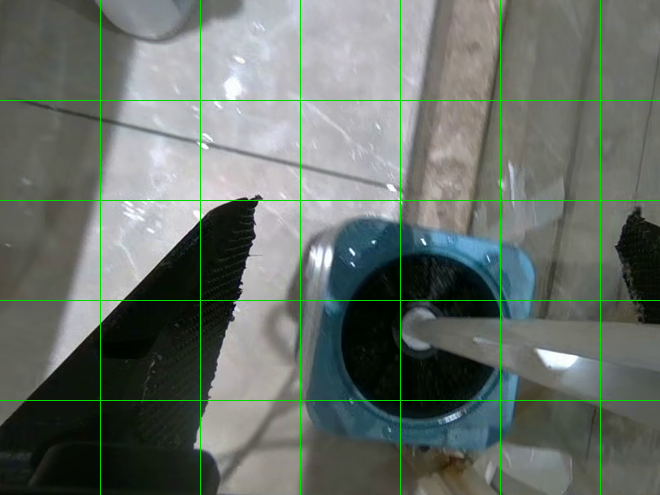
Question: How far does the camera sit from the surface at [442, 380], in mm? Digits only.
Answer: 239

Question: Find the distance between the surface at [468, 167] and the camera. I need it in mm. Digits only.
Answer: 362

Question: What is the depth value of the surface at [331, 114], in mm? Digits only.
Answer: 406

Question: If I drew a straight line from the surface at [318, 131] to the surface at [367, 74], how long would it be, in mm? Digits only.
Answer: 63

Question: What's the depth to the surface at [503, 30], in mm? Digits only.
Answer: 357

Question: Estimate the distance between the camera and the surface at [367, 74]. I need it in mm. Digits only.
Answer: 409

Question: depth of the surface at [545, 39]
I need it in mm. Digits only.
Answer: 367

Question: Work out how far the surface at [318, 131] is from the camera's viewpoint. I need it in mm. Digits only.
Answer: 405

